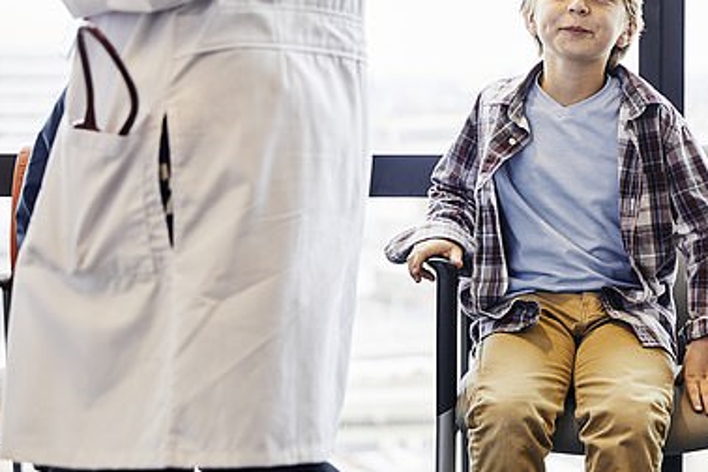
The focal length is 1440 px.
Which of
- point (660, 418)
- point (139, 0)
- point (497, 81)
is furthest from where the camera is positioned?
point (497, 81)

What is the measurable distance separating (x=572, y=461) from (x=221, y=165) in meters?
1.45

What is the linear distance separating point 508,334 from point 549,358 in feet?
0.28

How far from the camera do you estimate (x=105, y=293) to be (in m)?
1.59

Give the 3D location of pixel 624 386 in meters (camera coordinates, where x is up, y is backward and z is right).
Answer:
(-0.22, -2.06, 0.39)

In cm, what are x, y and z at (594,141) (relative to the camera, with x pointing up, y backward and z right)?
(15, -233, 39)

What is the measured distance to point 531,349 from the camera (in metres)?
2.18

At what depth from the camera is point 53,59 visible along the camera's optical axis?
2.75 m

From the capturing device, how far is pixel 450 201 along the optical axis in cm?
236

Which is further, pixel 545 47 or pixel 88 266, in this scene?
pixel 545 47

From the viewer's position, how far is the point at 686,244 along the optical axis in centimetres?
225

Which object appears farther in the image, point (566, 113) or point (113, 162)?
point (566, 113)

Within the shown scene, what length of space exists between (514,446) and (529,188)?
475 mm

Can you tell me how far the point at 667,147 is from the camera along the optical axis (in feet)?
7.54

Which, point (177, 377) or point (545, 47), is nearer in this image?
point (177, 377)

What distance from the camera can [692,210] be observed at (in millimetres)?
2259

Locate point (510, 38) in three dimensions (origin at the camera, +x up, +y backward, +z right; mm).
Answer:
(374, -2702, 296)

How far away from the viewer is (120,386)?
159 cm

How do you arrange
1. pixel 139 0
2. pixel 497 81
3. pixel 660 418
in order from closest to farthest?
1. pixel 139 0
2. pixel 660 418
3. pixel 497 81

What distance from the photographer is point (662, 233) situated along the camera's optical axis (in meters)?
2.27

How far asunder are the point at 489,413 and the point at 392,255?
31 centimetres

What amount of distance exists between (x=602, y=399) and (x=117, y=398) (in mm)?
773

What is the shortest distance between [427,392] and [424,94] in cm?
57
